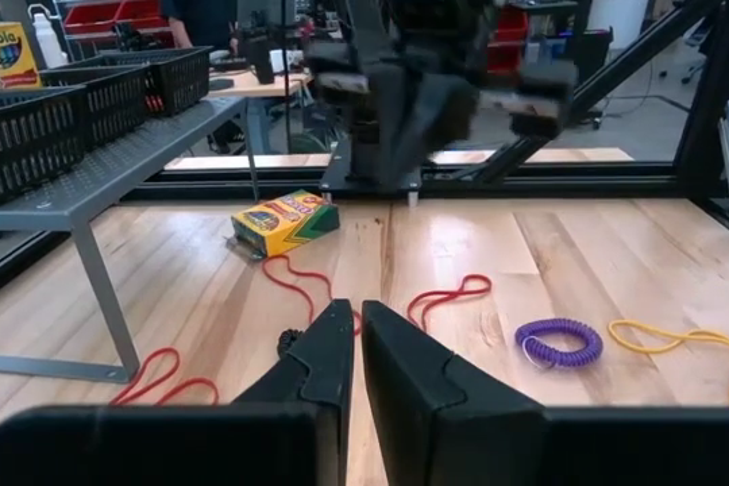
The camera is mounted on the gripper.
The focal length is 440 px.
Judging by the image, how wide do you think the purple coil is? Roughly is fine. 6 centimetres
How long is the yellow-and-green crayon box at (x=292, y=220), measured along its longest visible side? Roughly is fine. 11 centimetres
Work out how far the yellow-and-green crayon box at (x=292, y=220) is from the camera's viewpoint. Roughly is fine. 46 centimetres
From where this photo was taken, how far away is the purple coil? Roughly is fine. 32 centimetres
